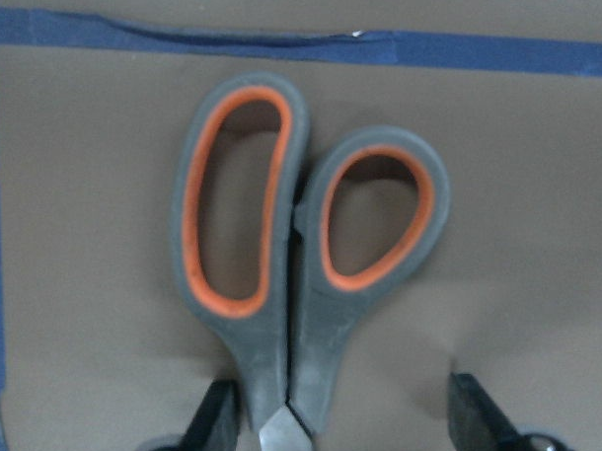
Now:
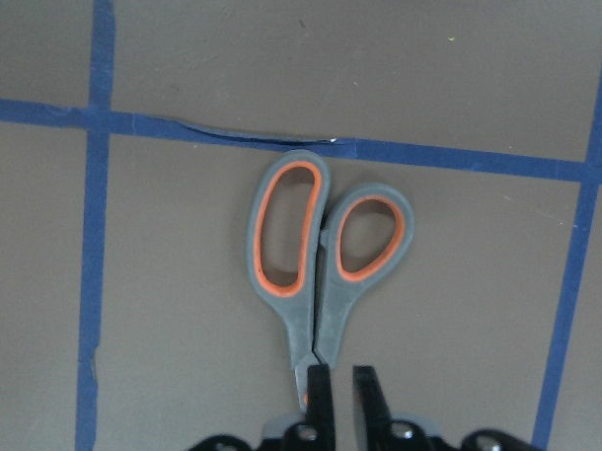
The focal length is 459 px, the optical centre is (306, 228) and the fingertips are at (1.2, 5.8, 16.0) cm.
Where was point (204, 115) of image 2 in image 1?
[147, 5]
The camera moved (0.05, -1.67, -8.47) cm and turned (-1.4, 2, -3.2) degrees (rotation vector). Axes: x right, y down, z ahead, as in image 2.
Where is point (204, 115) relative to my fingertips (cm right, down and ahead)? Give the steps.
Match in image 1: (147, 5)
Lens distortion: small
With the camera's turn undone = (147, 5) rotated by (1.4, -2, 3.2) degrees = (140, -21)
Parallax in y = -21 − 115 = -136 px
Pixels from centre = -21 − 228 = -249 px
Depth = (focal length × move down − pixels from centre × move ahead) ÷ parallax = (459 × (-1.67) − (-249) × (-8.47)) ÷ (-136) = (-766.53 − 2109.03) ÷ (-136) = -2875.56 ÷ (-136) = 21.1 cm
Right of the camera = (x − centre x) × depth ÷ focal length = (204 − 306) × 21.1 ÷ 459 = -4.7 cm
Down from the camera = (y − centre y) × depth ÷ focal length = (115 − 228) × 21.1 ÷ 459 = -5.2 cm
From the fingertips = (right, down, depth) − fingertips = (-4.7, -5.2, 21.1) − (1.2, 5.8, 16.0) = (-5.9, -11.0, 5.1) cm
Between the fingers? no
